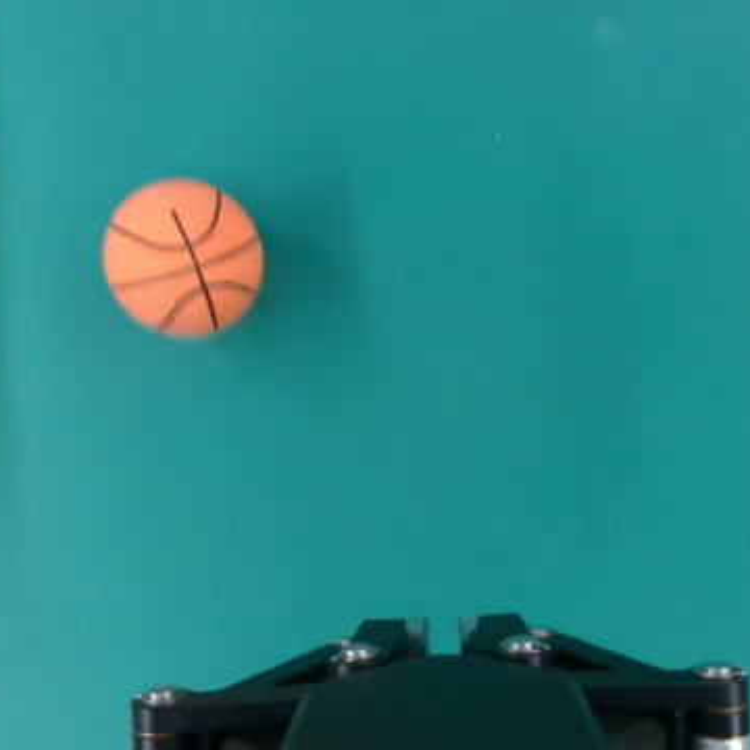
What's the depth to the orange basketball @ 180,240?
Looks like 35.6 cm.
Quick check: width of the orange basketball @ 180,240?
Probably around 5.9 cm.
